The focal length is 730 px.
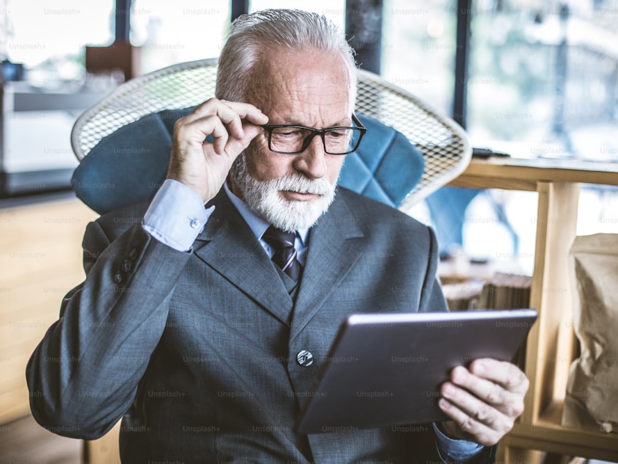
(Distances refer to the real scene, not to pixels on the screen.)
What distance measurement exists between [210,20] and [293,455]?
4985mm

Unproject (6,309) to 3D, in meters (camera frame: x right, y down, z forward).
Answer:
(-1.24, 0.32, 3.00)

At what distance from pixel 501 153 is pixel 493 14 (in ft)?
11.7

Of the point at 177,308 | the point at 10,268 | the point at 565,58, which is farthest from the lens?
the point at 565,58

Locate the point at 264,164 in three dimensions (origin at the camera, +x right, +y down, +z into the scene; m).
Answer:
(-0.09, -0.14, 1.48)

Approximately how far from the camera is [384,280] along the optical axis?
1518 mm

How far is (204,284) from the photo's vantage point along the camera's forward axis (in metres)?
1.43

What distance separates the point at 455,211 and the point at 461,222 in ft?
0.35

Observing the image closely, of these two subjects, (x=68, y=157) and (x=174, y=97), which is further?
(x=68, y=157)

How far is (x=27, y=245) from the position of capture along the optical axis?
307 centimetres

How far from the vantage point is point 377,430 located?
1.44 meters

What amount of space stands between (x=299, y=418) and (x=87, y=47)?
4.05m

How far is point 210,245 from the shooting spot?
1.46 m

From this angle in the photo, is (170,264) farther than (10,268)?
No

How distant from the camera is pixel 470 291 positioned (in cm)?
210

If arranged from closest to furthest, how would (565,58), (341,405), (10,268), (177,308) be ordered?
(341,405) < (177,308) < (10,268) < (565,58)

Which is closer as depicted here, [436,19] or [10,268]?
[10,268]

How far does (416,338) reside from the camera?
1.07 meters

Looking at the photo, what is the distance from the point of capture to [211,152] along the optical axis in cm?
141

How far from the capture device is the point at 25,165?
10.5 feet

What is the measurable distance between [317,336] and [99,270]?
43 centimetres

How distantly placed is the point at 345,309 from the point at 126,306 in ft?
1.47

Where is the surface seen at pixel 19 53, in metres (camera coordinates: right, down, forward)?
(-1.98, -1.21, 5.00)
